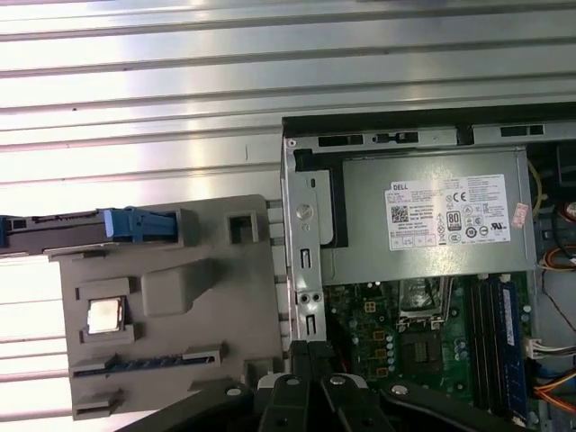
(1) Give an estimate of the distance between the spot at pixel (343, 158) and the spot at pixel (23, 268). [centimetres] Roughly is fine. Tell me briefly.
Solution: approx 36 centimetres
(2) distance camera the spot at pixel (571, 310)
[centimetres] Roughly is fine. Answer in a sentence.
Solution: I'd say 38 centimetres.
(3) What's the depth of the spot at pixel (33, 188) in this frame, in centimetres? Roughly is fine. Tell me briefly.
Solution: Estimated at 38 centimetres.
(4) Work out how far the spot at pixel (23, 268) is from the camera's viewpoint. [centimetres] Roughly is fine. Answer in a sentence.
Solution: It's about 37 centimetres away.
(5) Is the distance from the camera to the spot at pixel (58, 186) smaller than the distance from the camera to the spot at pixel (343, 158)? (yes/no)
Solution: No.
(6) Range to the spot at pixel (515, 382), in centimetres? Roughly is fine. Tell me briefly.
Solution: Around 34 centimetres.
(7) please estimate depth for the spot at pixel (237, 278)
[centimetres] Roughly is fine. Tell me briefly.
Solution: Close to 37 centimetres.
